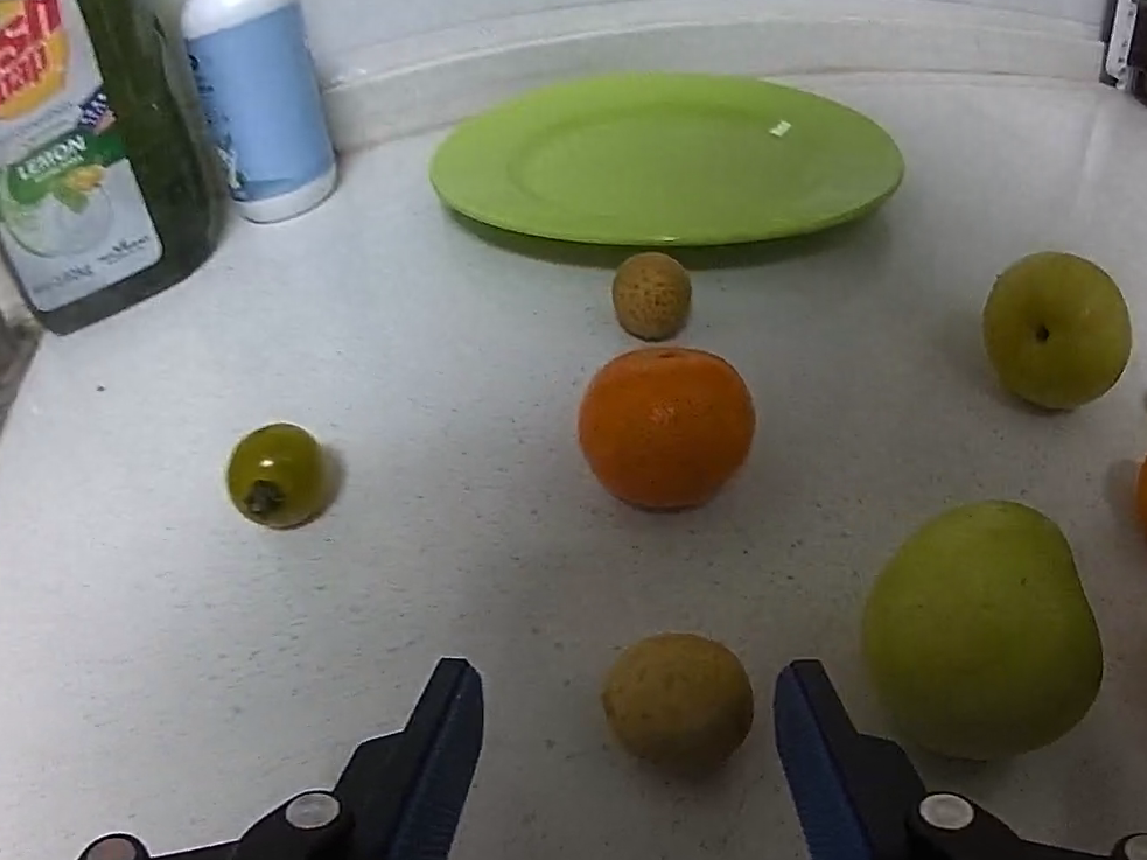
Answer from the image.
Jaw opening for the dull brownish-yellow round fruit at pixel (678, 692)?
Roughly 28 millimetres.
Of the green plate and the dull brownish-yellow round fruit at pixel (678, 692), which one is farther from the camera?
The green plate is the farther one.
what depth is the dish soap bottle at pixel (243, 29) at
Maybe 242 millimetres.
